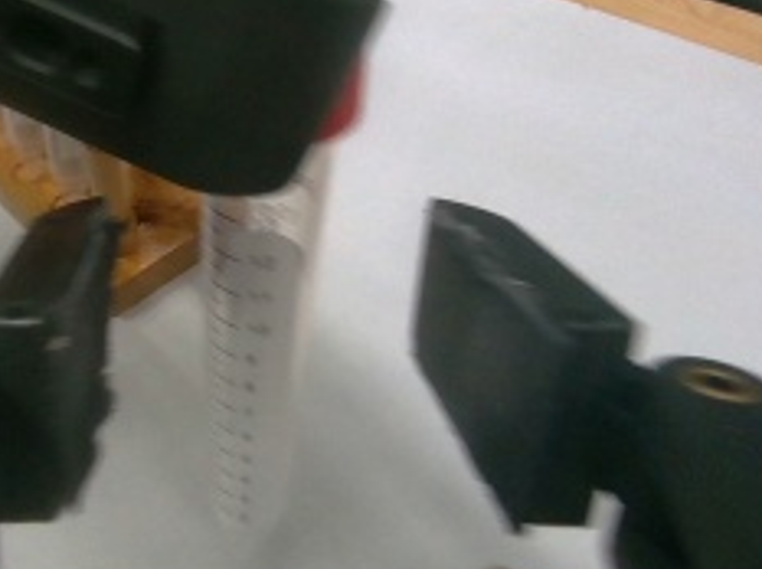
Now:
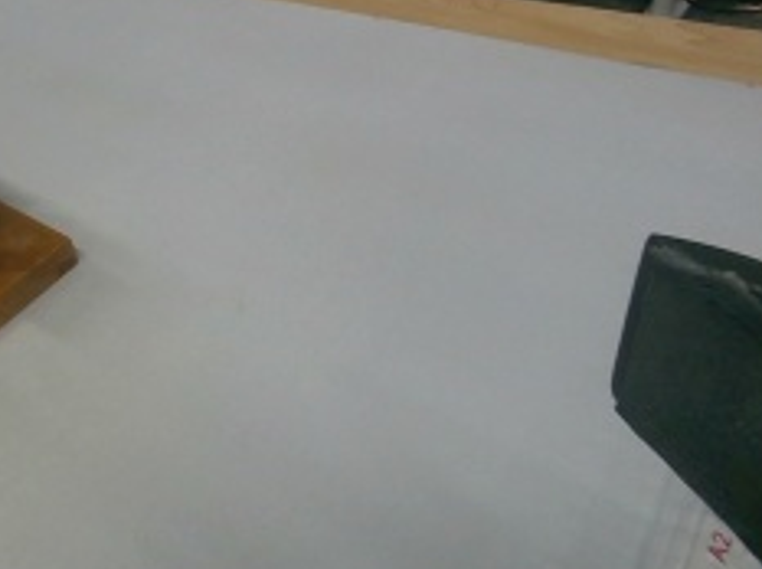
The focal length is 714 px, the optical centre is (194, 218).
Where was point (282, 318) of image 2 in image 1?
hidden
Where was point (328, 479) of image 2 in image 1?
[551, 551]
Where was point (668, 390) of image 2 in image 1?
on the gripper
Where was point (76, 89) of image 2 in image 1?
hidden
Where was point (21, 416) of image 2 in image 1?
[184, 398]
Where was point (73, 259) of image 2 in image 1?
hidden
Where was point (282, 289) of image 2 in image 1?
hidden
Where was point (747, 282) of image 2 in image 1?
on the gripper
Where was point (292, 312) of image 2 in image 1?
hidden
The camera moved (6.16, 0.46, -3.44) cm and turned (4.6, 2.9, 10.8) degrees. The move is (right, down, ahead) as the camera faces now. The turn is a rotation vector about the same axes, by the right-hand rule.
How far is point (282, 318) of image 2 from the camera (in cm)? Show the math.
Match in image 1: hidden, so can't triangulate
Estimated depth ≈ 27.7 cm
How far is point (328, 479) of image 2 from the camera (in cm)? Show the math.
Match in image 1: (551, 551)
Lens distortion: small
With the camera's turn undone = (551, 551) rotated by (-4.6, -2.9, -10.8) degrees = (581, 542)
Disparity in x = 581 - 328 = 253 px
Pixels from centre = 581 - 194 = 387 px
Depth = (focal length × move right - pixels from centre × move ahead) / disparity = (714 × 6.16 - 387 × (-3.44)) / 253 = (4398.24 - (-1331.28)) / 253 = 5729.52 / 253 = 22.6 cm
